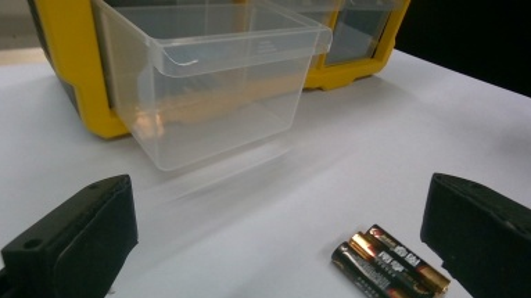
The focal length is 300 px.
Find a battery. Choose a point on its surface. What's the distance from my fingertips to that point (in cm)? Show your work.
Where the fingertips would meet: pixel (273, 186), depth ≈ 11.4 cm
Battery: pixel (372, 280), depth ≈ 16.1 cm
Forward = object depth - fingertip depth = 16.1 - 11.4 = 4.7 cm
Right of the fingertips ≈ 5.7 cm
Down from the fingertips ≈ 5.4 cm
Distance = √(forward² + right² + down²) = √(4.7² + 5.7² + 5.4²) = 9.2 cm
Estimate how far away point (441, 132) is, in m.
0.328
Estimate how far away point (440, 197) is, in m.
0.084
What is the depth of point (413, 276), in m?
0.165
